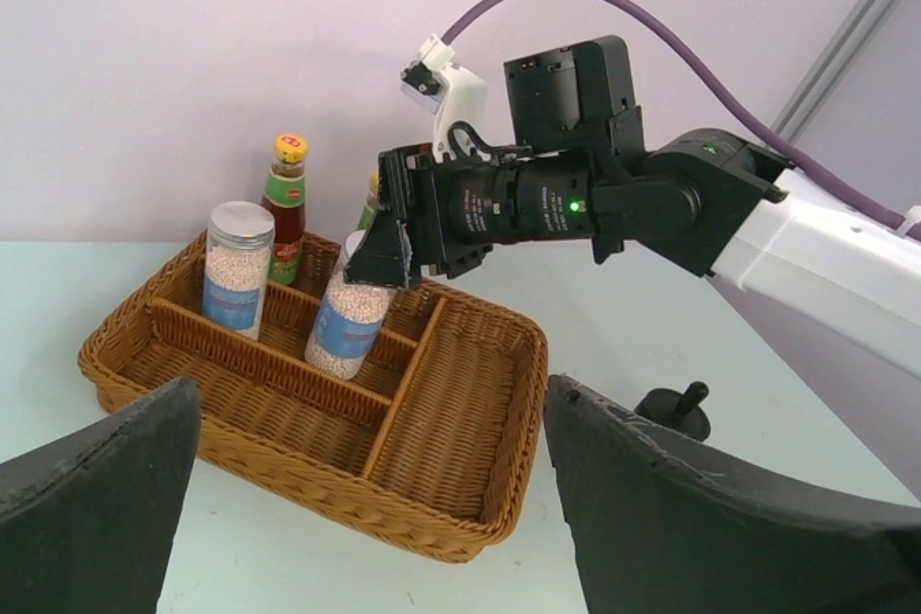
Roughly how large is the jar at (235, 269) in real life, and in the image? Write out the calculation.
True span ≈ 12.0 cm
Edge pixels: (227, 326), (245, 202)
Span in the image = √((245 - 227)² + (326 - 202)²) = 125 px
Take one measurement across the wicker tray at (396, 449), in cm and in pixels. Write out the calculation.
True span ≈ 40.1 cm
Edge pixels: (124, 302), (532, 458)
Span in the image = √((532 - 124)² + (458 - 302)²) = 437 px
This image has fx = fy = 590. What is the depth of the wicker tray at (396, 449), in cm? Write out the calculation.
Depth = focal length · true span / span in the image = 590 · 40.1 / 437 = 54.1 cm
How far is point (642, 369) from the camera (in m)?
0.734
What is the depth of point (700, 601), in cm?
7.9
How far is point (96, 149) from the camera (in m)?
0.631
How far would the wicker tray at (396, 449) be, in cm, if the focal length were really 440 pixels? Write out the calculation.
Depth = focal length · true span / span in the image = 440 · 40.1 / 437 = 40.4 cm
